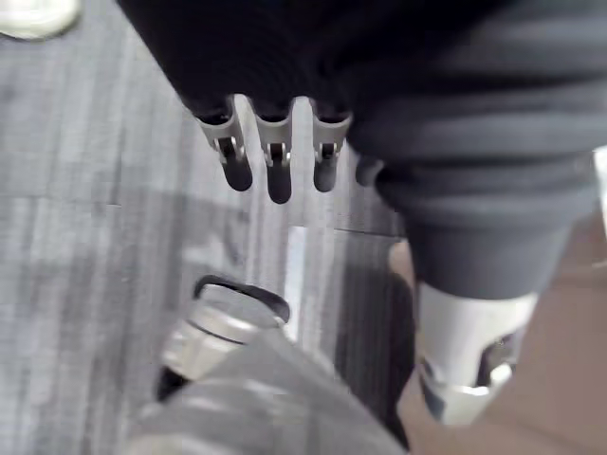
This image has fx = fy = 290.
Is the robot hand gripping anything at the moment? Nothing that I can see.
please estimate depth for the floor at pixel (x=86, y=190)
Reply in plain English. The camera is separated from the floor at pixel (x=86, y=190) by 44.8 cm.
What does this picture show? It shows a black and silver robotic hand seen from its wrist, above a grey wood-look floor with a blurry clear or silvery object below.
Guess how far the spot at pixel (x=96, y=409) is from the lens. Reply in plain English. Relative to the camera, the spot at pixel (x=96, y=409) sits at a depth of 42.5 cm.
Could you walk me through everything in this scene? A dark robotic hand with metal-jointed fingers and a thick ribbed thumb section reaches down from the top of the view. Below it is a grey, streaky wood-look floor, with a blurry clear or silvery object with a black rim at the bottom. A brownish, tan surface fills the lower right, and part of a pale rounded object shows in the top left corner.
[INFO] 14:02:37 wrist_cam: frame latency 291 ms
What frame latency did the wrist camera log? 291 ms
